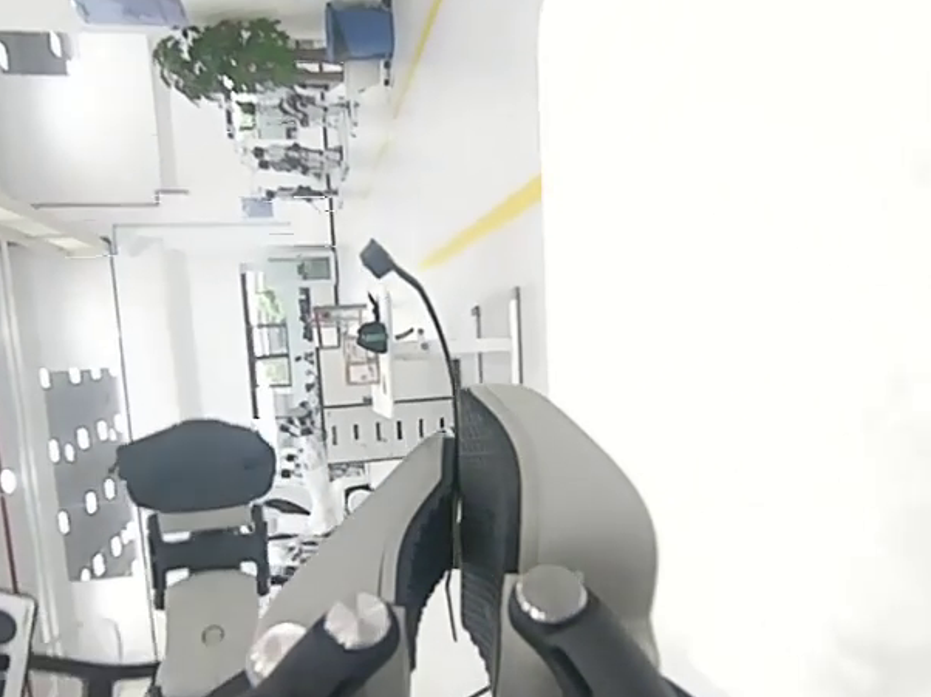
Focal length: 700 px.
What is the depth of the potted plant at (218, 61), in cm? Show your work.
Actual size ≈ 103.0 cm
Edge pixels: (161, 74), (296, 46)
Apparent size = √((296 − 161)² + (74 − 46)²) = 138 px
Depth = focal length × actual size / apparent size = 700 × 103.0 / 138 = 522.5 cm
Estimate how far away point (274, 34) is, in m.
4.812
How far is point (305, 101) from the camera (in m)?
5.608
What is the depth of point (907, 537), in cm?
30.5
